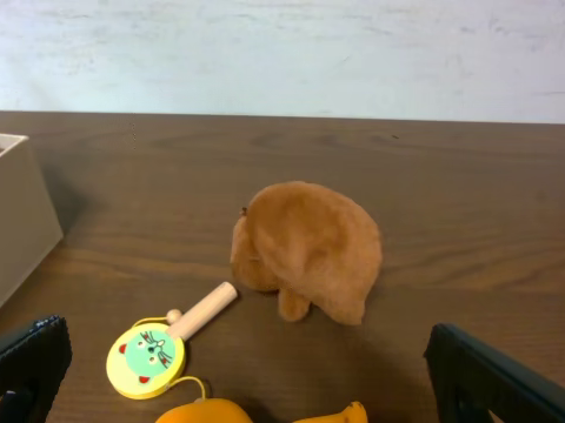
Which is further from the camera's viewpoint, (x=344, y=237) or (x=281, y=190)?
(x=281, y=190)

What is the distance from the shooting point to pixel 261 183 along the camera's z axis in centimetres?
43.1

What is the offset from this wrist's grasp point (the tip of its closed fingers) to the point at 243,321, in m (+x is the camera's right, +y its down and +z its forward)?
(-0.019, 0.045, 0.182)

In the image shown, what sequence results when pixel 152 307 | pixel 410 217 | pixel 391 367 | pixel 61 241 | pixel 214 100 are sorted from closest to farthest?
pixel 391 367
pixel 152 307
pixel 61 241
pixel 410 217
pixel 214 100

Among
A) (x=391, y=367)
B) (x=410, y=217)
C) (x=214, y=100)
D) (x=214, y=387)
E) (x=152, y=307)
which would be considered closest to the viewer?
(x=214, y=387)

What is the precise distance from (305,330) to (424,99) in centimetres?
45.1

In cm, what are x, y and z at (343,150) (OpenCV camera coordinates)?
(7.8, -7.9, 50.7)

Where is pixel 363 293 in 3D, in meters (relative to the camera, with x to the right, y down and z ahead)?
(0.053, 0.054, 0.259)

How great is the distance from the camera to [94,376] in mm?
233

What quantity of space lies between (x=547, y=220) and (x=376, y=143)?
8.28 inches

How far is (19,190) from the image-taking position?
0.896ft

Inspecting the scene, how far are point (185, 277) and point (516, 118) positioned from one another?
57.0 cm

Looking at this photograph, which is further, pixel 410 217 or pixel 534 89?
pixel 534 89

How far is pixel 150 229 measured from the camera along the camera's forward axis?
352 mm

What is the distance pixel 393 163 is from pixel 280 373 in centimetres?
31.8

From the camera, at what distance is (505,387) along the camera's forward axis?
7.3 cm

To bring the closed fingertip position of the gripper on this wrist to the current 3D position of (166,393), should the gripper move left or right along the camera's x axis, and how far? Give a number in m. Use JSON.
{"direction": "left", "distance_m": 0.062}

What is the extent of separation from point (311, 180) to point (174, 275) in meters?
0.201

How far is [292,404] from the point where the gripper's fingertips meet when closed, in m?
0.159

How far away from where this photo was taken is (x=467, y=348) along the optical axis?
84mm

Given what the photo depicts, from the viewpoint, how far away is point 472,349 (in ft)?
0.272

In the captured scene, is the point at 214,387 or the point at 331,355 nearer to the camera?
the point at 214,387

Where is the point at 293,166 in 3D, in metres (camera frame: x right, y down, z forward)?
(0.012, -0.055, 0.465)

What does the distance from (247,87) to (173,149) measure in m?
0.160

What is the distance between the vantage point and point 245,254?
0.278 m

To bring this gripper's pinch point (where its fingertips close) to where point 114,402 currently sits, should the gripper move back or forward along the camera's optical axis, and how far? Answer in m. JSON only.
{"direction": "forward", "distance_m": 0.126}

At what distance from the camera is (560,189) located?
455 mm
